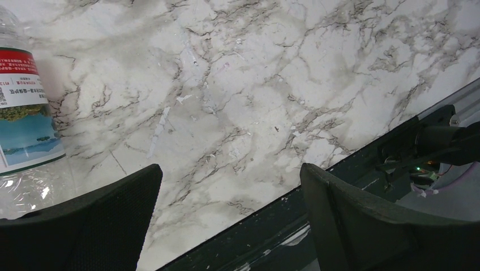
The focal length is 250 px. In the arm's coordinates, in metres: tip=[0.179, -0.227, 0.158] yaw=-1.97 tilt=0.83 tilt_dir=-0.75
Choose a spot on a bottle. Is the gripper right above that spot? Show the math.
Bottle: pixel (37, 186)
Where the gripper would land: (189, 141)
Offset right in the picture ~ -0.145 m
Offset up in the picture ~ -0.034 m
Picture right, in the arm's axes = (cos(yaw), sin(yaw)) = (cos(-1.97), sin(-1.97)) = (-0.389, -0.921)
Picture up, in the arm's axes = (-sin(yaw), cos(yaw)) = (0.921, -0.389)
Move = offset right * picture right + offset up * picture up = -0.145 * (-0.389, -0.921) + (-0.034) * (0.921, -0.389) = (0.025, 0.147) m
Goal = tip + move = (0.179, -0.227) + (0.025, 0.147) = (0.204, -0.080) m
Length of the move = sqrt(0.025**2 + 0.147**2) = 0.149 m
Lined up (within 0.02 m)? 0.149 >= 0.02, so no
